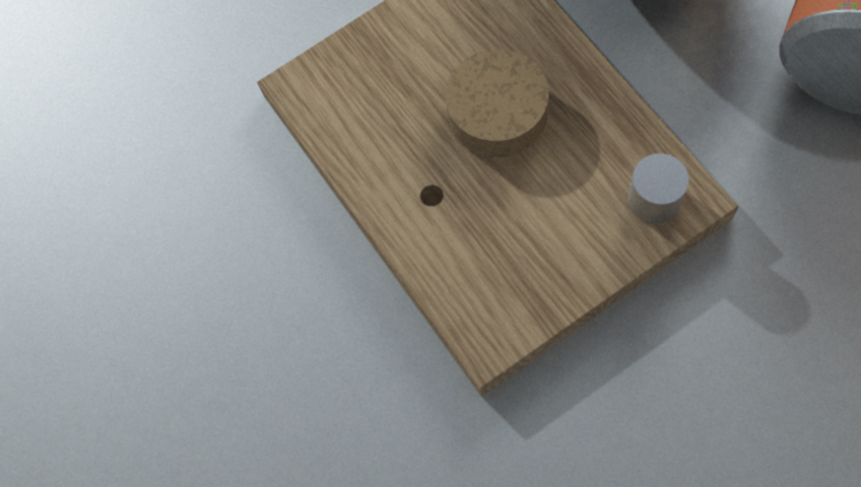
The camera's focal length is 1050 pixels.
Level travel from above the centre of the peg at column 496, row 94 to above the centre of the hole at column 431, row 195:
4 cm
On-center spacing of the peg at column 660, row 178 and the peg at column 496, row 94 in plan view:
7 cm
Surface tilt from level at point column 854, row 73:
90°
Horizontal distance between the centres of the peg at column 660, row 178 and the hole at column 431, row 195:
9 cm
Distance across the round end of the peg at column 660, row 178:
2 cm
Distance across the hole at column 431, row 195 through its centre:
1 cm
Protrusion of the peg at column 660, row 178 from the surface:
2 cm
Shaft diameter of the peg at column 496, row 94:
4 cm
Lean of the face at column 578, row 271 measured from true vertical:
90°
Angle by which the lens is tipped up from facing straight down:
21°
